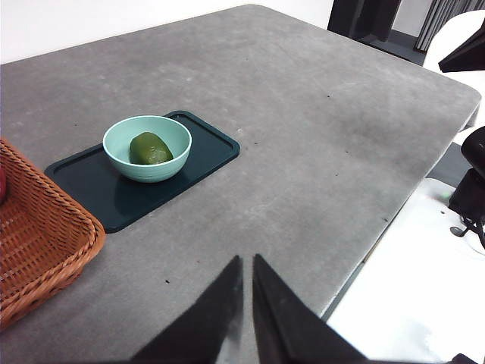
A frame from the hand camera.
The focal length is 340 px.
- Is the olive-green avocado under 13 cm wide? Answer yes or no.
- Yes.
- If the robot picked up the olive-green avocado, which way would it have to carry it in the image to reach the wicker basket at <38, 243>, down or up?
- Down.
- From the viewpoint of the camera, is the olive-green avocado to the right or left of the wicker basket at <38, 243>?
- Right.
- What 3D move in camera directions (left/right, up/down, forward/back) takes the wicker basket at <38, 243> to the position of the dark tray at <98, 189>? (Unit: centimeters)
- Right 3.4 cm / up 6.0 cm / forward 8.4 cm.
